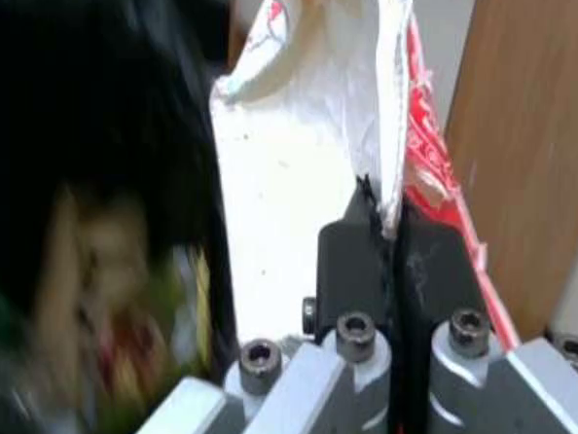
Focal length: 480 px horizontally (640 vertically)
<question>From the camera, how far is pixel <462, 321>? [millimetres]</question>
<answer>About 93 mm from the camera.</answer>
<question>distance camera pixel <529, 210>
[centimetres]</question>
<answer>Pixel <529, 210> sits about 46.7 cm away.</answer>
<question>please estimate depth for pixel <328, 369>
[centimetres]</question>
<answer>Depth: 8.0 cm.</answer>
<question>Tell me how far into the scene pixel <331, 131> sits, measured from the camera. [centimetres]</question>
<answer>Roughly 17.2 cm.</answer>
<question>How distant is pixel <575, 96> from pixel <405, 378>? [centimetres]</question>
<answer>The distance is about 43.4 cm.</answer>
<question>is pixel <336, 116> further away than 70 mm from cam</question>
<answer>yes</answer>
